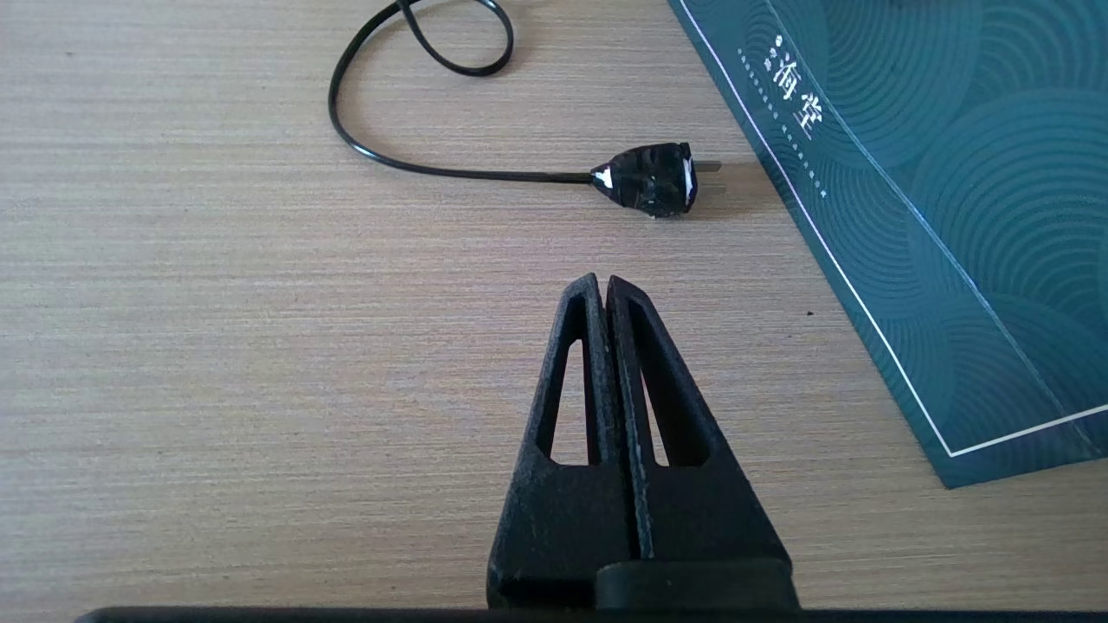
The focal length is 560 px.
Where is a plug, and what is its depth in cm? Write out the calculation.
Position in the image: (647, 178)
Edges: (621, 154), (694, 199)
Size in pixels = √((694 − 621)² + (199 − 154)²) = 86 px
Physical size ≈ 3.6 cm
Depth = focal length × physical size / size in pixels = 560 × 3.6 / 86 = 23.4 cm
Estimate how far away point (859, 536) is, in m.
0.200
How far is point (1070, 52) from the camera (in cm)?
13.3
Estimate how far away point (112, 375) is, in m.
0.204
